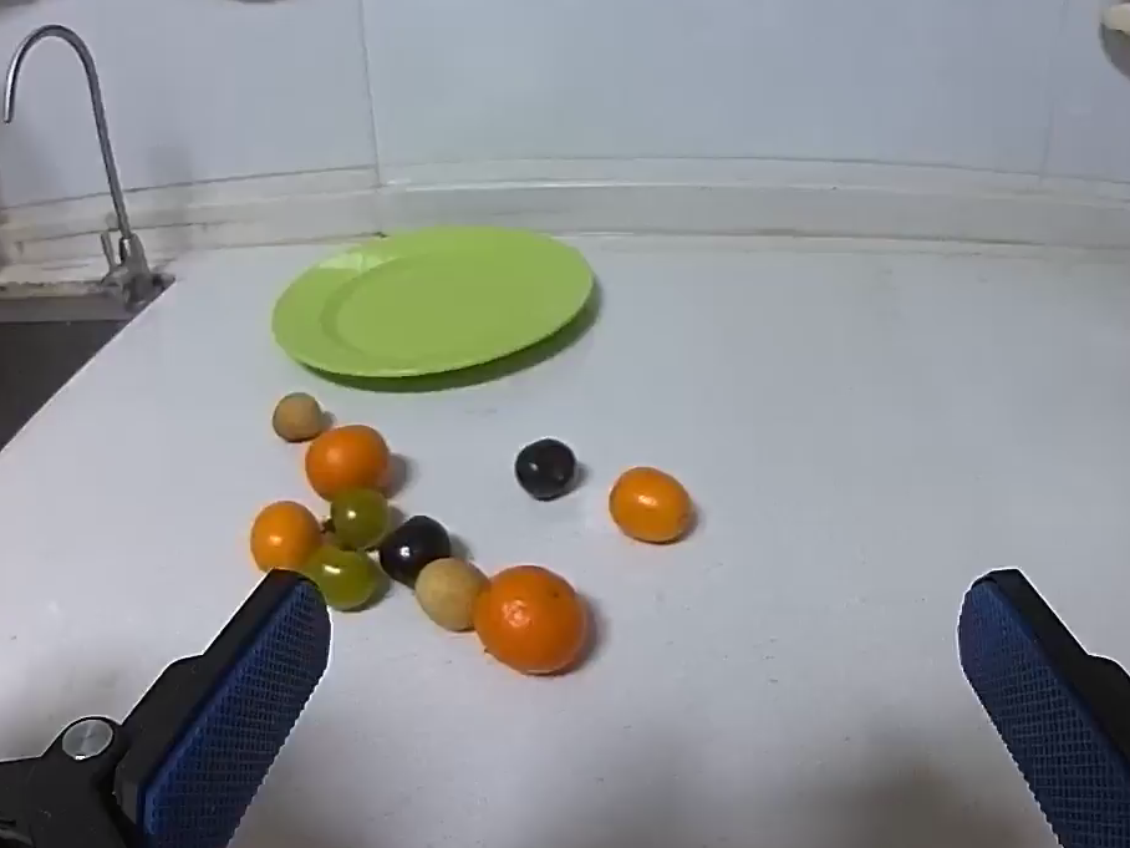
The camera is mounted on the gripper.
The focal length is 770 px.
Input: If the green plate near (429, 301) were pushed to the small orange near (533, 621), would it move closer to the viewer or farther from the viewer?
Output: closer
Input: Does the small orange near (533, 621) have a width larger than 80mm? Answer yes or no.
Output: no
Input: which way must the big orange near (346, 458) travel sideways to end up centred in the photo?
Output: right
Input: Looking at the big orange near (346, 458), would the green plate near (429, 301) have to come closer to the camera or go farther from it to end up there?
Output: closer
Input: Where is the big orange near (346, 458) relative to the small orange near (533, 621) in the image, left or right?
Output: left
Input: Judging by the image, which way, down or up, should the green plate near (429, 301) go to reach the big orange near (346, 458)?
Output: down
